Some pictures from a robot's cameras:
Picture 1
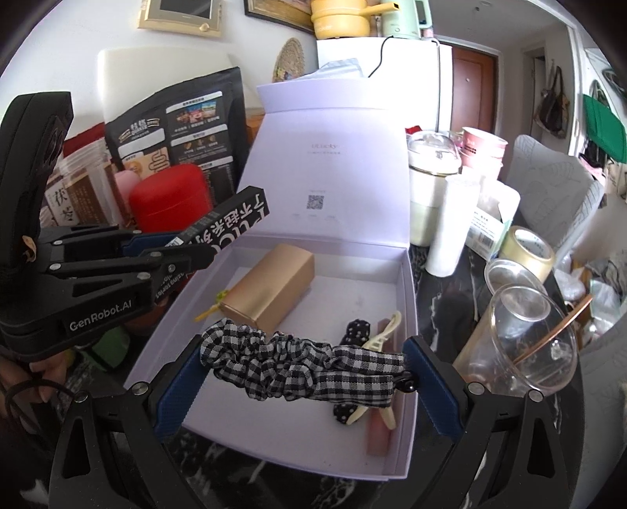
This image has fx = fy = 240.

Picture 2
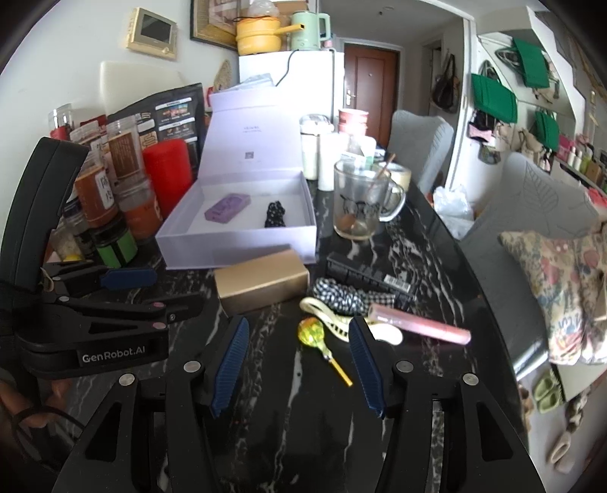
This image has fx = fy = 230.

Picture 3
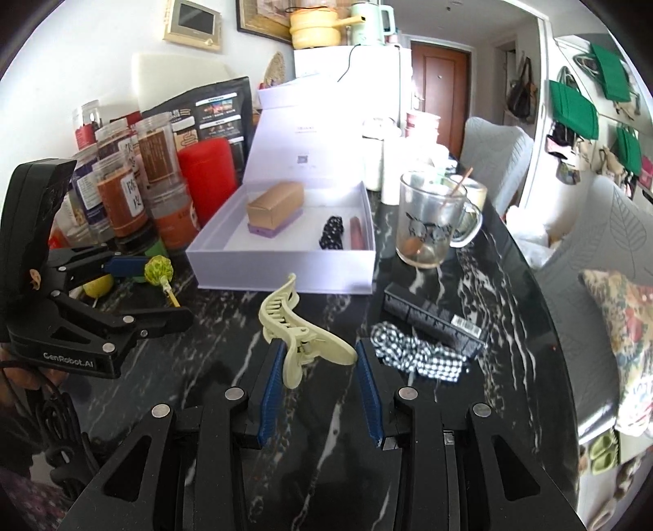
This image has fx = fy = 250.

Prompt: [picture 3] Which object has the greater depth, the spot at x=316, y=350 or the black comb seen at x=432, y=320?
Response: Looks like the black comb seen at x=432, y=320.

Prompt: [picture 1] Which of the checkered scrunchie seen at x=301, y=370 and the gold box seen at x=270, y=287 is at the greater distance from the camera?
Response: The gold box is further.

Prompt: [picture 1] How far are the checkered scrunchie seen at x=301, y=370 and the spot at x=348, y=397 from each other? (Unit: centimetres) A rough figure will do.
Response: Roughly 2 centimeters in a straight line.

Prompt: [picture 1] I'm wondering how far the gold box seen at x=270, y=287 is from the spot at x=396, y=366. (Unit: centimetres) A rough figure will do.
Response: The distance is about 15 centimeters.

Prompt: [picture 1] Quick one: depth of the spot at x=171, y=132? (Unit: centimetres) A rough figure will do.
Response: Estimated at 26 centimeters.

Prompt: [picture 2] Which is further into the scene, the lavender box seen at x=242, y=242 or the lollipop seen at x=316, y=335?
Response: I'd go with the lavender box.

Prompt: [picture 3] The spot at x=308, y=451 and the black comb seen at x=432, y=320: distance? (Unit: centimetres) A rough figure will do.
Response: Around 16 centimeters.

